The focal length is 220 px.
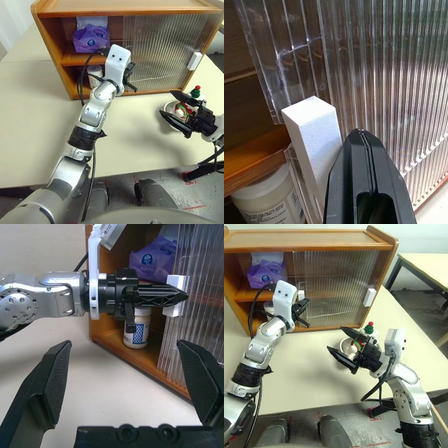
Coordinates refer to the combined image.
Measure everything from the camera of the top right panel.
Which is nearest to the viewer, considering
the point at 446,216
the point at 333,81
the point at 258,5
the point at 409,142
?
the point at 258,5

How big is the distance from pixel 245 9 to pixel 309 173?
6.8 cm

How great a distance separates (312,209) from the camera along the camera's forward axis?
0.12m

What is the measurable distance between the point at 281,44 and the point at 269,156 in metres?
0.06

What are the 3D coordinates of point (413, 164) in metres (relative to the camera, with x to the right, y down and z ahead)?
(0.064, 0.043, 0.175)

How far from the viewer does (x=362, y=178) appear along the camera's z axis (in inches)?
2.80

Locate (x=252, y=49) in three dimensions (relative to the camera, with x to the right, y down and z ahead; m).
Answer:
(-0.031, -0.024, 0.085)

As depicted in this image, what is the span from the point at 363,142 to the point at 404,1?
0.253 feet

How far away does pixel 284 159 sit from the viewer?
122 millimetres

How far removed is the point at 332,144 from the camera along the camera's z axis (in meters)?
0.09

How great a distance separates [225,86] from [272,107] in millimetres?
246

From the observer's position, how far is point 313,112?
8.7 centimetres

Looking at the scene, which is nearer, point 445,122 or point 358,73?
point 358,73

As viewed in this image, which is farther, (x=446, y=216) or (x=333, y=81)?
(x=446, y=216)

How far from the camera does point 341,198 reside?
0.07 metres

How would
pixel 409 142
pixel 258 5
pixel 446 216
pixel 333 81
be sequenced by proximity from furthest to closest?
pixel 446 216
pixel 409 142
pixel 333 81
pixel 258 5

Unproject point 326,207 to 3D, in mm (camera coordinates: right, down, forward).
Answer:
(-3, 29, 64)

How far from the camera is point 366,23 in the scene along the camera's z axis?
10.6 centimetres

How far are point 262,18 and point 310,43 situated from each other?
2.1 cm

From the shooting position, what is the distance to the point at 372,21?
107 mm

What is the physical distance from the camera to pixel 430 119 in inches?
6.63

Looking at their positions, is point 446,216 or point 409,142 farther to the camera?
point 446,216
